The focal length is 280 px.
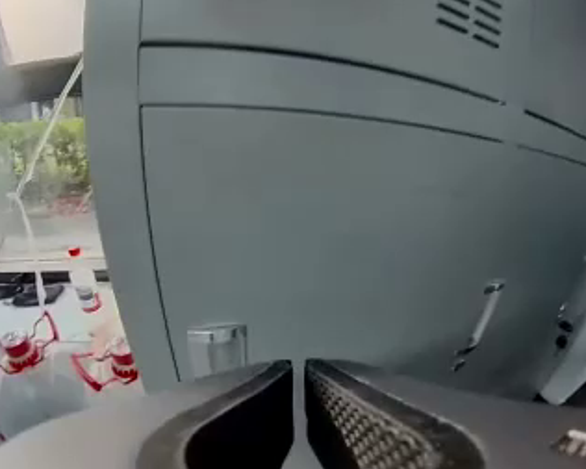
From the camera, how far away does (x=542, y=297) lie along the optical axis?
0.335m

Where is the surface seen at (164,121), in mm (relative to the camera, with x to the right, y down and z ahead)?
(-66, -58, 130)

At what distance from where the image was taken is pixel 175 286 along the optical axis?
169 mm

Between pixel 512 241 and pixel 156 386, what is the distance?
0.365 m

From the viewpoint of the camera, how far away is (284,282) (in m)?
0.190

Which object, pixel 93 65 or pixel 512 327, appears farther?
pixel 512 327

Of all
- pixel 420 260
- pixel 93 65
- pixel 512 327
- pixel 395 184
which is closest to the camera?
pixel 93 65

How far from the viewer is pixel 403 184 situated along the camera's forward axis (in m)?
0.185

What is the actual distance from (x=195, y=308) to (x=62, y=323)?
0.740 m

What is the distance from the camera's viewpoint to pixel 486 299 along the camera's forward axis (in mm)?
278

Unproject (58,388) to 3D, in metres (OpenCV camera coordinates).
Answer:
(-0.495, 0.329, 0.446)

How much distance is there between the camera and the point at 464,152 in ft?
0.620

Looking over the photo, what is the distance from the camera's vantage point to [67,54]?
48.8cm

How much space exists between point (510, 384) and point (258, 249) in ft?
2.053

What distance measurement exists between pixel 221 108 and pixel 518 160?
25.3 cm

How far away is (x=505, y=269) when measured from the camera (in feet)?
0.878

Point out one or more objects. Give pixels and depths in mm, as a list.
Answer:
- small handle [483, 321]: 296 mm

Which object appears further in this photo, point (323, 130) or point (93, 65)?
point (323, 130)
